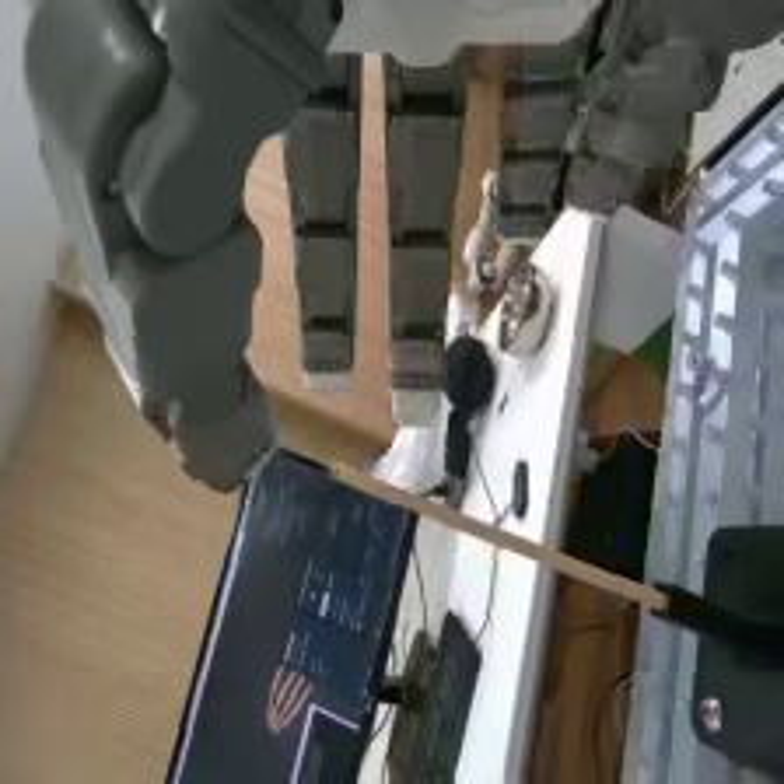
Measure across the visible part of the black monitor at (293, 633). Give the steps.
Actual size ≈ 32.9 cm
Edges: (211, 613), (387, 657)
Size in the image = √((387 - 211)² + (657 - 613)²) = 181 px
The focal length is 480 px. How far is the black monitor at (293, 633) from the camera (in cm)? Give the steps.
Depth = focal length · actual size / size in the image = 480 · 32.9 / 181 = 87.2 cm
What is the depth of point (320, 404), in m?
2.487
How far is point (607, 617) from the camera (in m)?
1.568
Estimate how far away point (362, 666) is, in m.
0.853
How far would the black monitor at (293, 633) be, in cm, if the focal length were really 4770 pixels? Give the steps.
Depth = focal length · actual size / size in the image = 4770 · 32.9 / 181 = 867.0 cm
